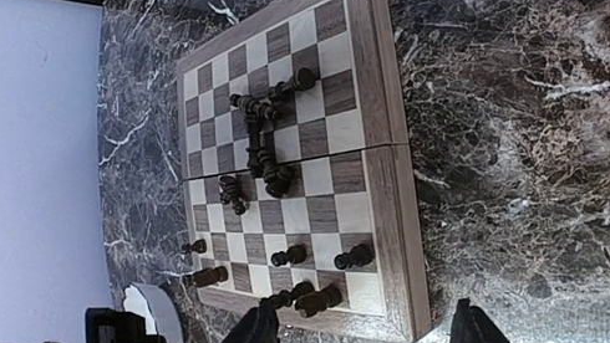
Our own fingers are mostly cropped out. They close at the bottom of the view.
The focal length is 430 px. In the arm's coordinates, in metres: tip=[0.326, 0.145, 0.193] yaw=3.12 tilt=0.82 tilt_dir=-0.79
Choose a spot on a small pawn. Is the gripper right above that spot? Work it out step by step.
Small pawn: at (323, 300)
Where the gripper would land: (548, 216)
Gap right in the image ≈ -0.149 m
Gap up in the image ≈ -0.068 m
Image right, in the arm's axes = (cos(yaw), sin(yaw)) = (cos(3.12), sin(3.12)) = (-1.000, 0.022)
Image up, in the arm's axes = (-sin(yaw), cos(yaw)) = (-0.022, -1.000)
Move = gap right · image right + gap up · image up = -0.149 · (-1.000, 0.022) + (-0.068) · (-0.022, -1.000) = (0.150, 0.065) m
Target = tip + move = (0.326, 0.145) + (0.150, 0.065) = (0.476, 0.210) m
Length of the move = √(0.150² + 0.065²) = 0.163 m
Lined up (within 0.02 m)? 0.163 ≥ 0.02, so no
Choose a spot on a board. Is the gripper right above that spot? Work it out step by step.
Board: at (340, 134)
Where the gripper would land: (548, 216)
Gap right in the image ≈ -0.143 m
Gap up in the image ≈ 0.055 m
Image right, in the arm's axes = (cos(yaw), sin(yaw)) = (cos(3.12), sin(3.12)) = (-1.000, 0.022)
Image up, in the arm's axes = (-sin(yaw), cos(yaw)) = (-0.022, -1.000)
Move = gap right · image right + gap up · image up = -0.143 · (-1.000, 0.022) + 0.055 · (-0.022, -1.000) = (0.142, -0.058) m
Target = tip + move = (0.326, 0.145) + (0.142, -0.058) = (0.468, 0.087) m
Length of the move = √(0.142² + (-0.058)²) = 0.153 m
Lined up (within 0.02 m)? 0.153 ≥ 0.02, so no
